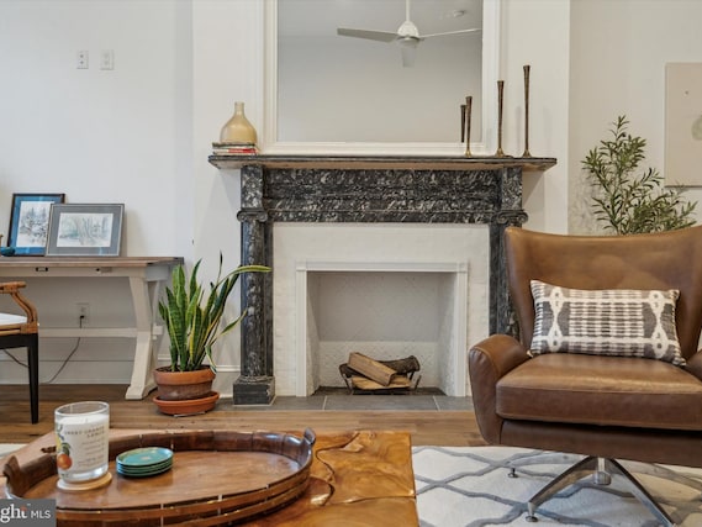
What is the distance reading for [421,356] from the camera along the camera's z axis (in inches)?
134

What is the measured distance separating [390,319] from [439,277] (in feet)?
1.24

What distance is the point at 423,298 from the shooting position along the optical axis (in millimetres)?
3391

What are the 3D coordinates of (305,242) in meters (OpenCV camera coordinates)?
(-0.24, -0.11, 3.12)

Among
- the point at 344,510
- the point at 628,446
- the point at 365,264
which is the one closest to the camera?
the point at 344,510

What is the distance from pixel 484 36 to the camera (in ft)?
10.2

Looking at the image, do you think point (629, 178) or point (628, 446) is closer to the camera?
point (628, 446)

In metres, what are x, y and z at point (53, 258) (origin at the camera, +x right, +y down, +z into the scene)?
(-1.57, -0.03, 3.11)

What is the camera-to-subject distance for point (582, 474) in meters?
1.76

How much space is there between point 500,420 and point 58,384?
277 cm

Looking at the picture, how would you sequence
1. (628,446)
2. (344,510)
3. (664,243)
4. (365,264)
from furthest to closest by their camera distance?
1. (365,264)
2. (664,243)
3. (628,446)
4. (344,510)

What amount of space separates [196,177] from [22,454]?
2.23m

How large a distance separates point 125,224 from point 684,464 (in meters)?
3.03

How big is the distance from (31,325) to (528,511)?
2.20m

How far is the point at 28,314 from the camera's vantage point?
262 cm

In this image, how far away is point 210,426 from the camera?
102 inches

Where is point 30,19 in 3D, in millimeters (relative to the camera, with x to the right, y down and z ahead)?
(-1872, -1426, 3447)

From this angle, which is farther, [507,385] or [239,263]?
[239,263]

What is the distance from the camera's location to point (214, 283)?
314 cm

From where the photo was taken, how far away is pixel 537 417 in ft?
5.30

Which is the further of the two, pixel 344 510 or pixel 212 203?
pixel 212 203

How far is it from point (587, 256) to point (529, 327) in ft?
1.16

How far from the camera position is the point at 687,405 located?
1491mm
